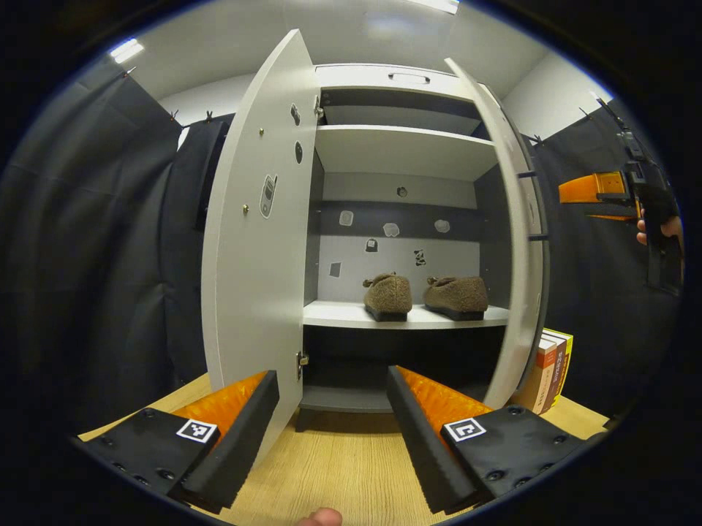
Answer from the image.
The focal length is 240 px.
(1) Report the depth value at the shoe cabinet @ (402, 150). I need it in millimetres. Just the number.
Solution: 520
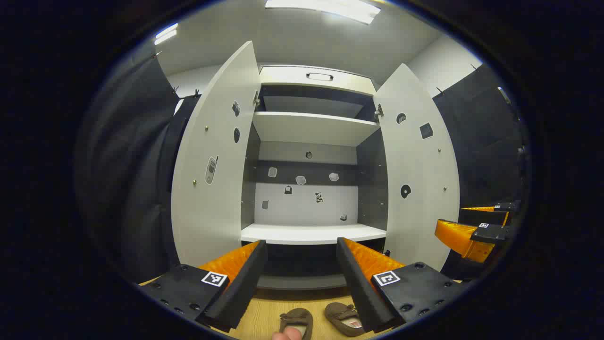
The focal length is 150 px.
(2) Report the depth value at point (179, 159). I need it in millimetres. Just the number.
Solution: 156
